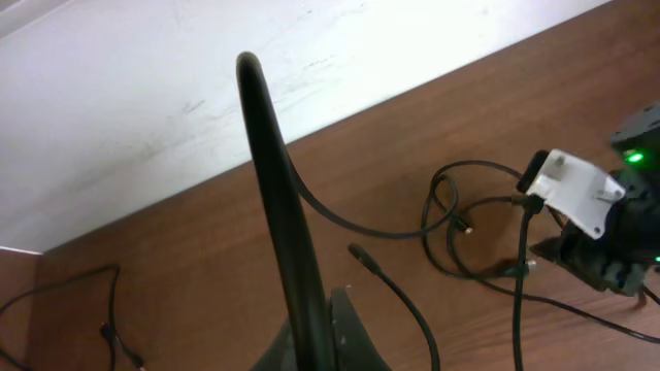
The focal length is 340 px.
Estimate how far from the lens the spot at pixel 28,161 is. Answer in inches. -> Maybe 19.5in.
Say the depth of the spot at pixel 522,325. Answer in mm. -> Around 416mm.
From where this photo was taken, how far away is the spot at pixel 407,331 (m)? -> It's 0.451m away.
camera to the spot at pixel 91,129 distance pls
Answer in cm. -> It's about 47.8cm away.
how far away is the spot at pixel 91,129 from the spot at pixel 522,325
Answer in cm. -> Around 64.2cm.
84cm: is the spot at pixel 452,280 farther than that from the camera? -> no
